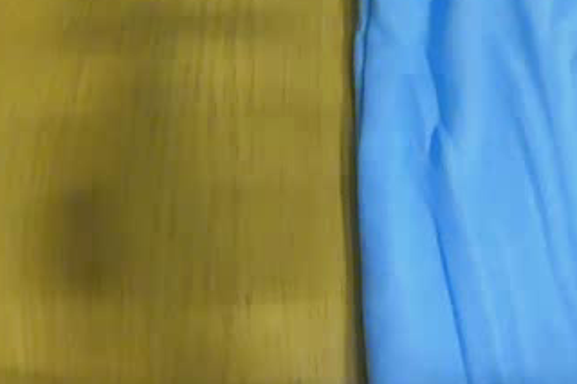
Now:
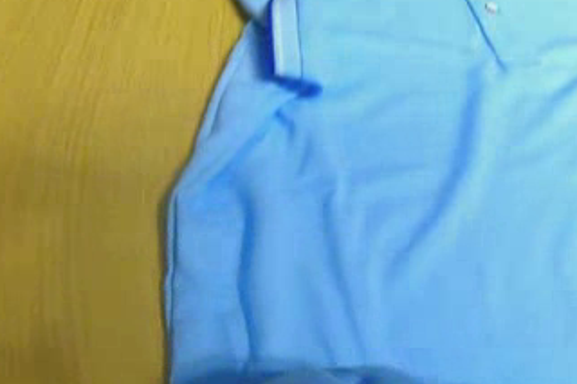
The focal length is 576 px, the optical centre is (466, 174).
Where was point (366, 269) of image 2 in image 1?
[556, 51]
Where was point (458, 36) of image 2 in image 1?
out of view
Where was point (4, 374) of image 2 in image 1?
[140, 126]
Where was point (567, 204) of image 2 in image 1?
out of view
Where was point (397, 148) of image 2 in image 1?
out of view
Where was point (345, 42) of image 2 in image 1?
out of view
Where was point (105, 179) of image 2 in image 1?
out of view
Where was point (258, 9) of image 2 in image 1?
out of view
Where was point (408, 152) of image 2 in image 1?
out of view
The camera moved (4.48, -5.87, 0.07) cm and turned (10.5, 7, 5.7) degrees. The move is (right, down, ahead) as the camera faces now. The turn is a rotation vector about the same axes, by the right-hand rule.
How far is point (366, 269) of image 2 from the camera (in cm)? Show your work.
Match in image 1: (556, 51)
Lens distortion: too large to triangulate
Depth: about 22.6 cm
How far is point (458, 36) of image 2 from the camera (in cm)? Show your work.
Match in image 1: out of view, so can't triangulate
Depth: about 33.9 cm
